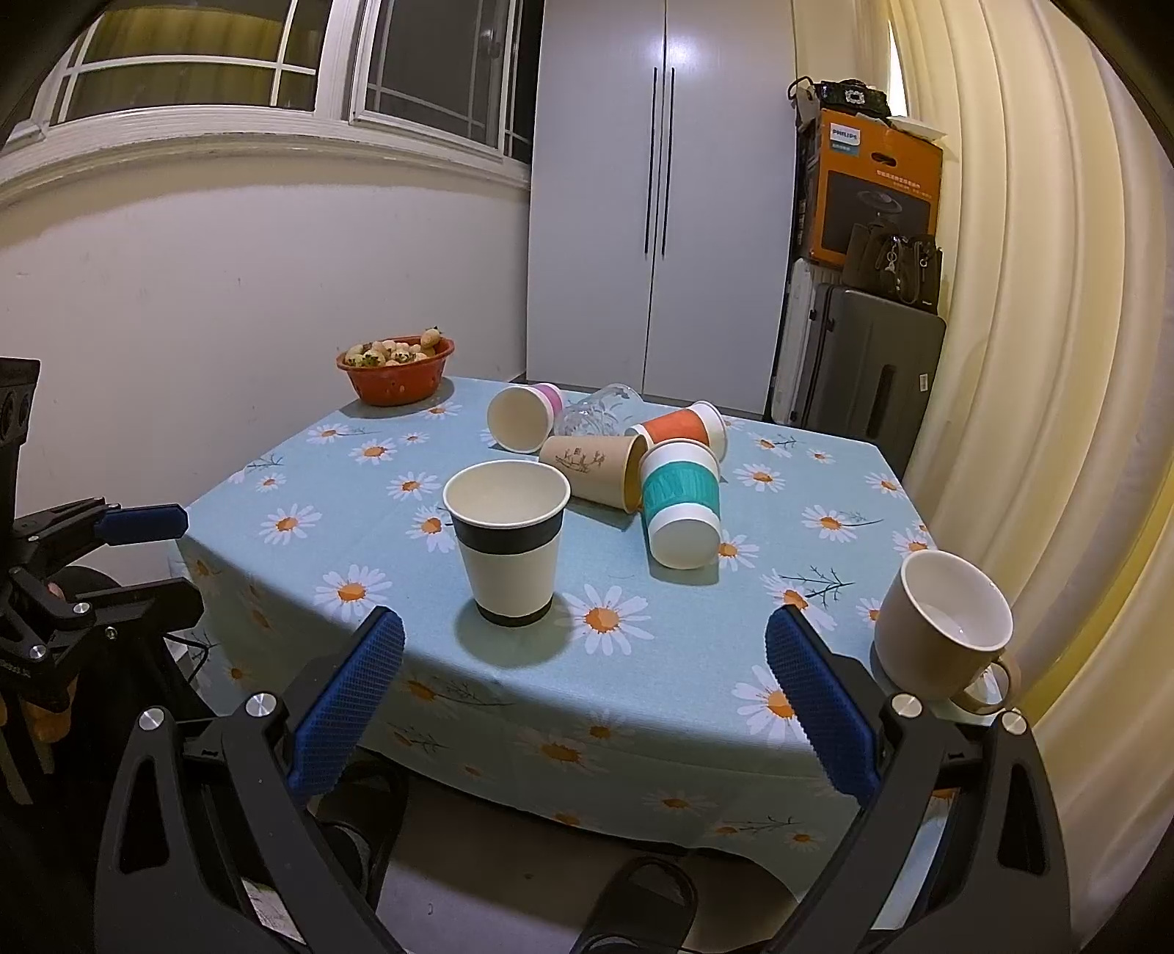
Query: Turning the image 90 degrees counterclockwise, in which half would the beige mug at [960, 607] land, top or bottom?
Result: Top.
Query: If a robot misplaced the beige mug onto the black-banded paper cup at [507, 508]'s location, which direction in the image fixes it, right or left?
Result: Right.
Query: Would the red bowl at [389, 385] appear on the right or left if this photo were shown unmirrored?
Result: Left.
